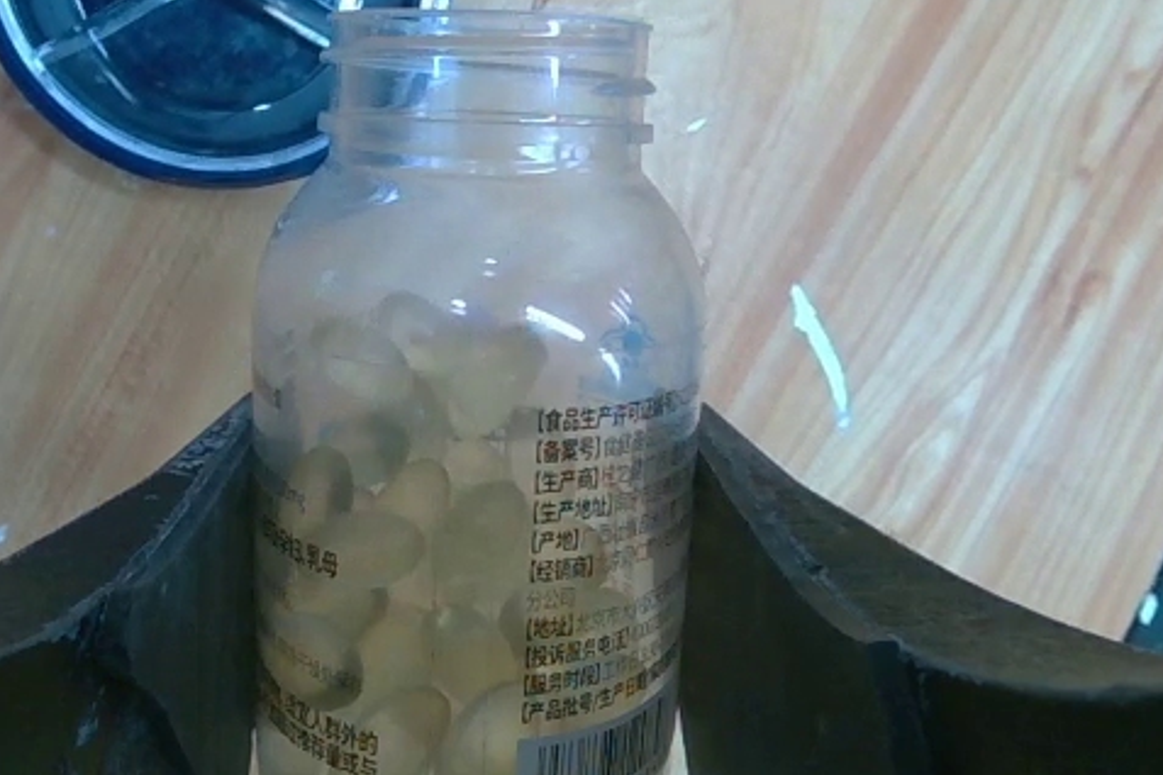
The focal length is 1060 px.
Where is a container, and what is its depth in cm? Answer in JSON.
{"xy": [479, 325], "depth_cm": 9.5}
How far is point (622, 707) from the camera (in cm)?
10.7
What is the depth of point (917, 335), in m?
0.225
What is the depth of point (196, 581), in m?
0.094
